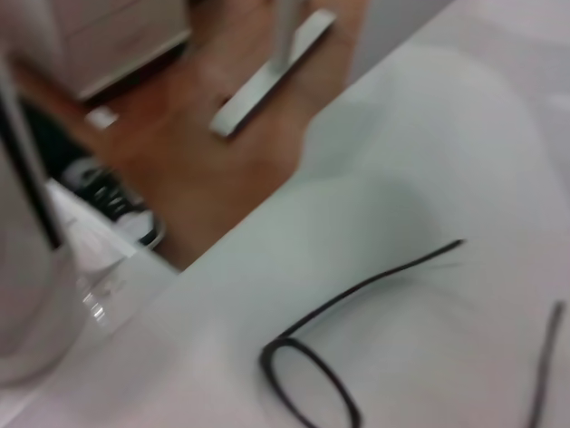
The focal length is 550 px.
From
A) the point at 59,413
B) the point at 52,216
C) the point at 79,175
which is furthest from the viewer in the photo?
the point at 79,175

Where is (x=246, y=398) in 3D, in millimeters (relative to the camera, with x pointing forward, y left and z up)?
(309, 21, -104)

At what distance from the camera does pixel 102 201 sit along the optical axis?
3.448 ft

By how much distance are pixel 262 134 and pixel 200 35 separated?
0.336m

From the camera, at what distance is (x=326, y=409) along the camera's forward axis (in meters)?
0.313

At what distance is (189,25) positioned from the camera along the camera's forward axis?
4.647 ft

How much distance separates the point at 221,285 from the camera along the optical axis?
341 millimetres

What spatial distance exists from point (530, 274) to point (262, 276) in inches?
7.44

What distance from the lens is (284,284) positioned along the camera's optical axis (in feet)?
1.141

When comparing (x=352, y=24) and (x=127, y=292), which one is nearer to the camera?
(x=127, y=292)

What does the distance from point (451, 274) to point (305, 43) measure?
1.153 meters

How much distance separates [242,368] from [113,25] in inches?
40.22

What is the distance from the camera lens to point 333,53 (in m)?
1.466

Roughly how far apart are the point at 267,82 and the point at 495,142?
3.134 feet

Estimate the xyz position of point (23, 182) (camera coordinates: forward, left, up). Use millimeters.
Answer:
(609, 286, 34)

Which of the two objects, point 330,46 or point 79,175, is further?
point 330,46

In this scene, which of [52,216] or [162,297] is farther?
[52,216]

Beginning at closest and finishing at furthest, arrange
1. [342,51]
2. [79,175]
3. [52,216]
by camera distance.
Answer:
[52,216] < [79,175] < [342,51]

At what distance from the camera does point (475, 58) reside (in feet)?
1.632

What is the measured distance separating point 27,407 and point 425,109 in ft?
1.153

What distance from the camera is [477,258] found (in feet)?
1.256

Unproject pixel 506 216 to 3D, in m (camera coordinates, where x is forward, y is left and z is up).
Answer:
(0.407, -0.164, -0.002)

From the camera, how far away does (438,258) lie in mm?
377
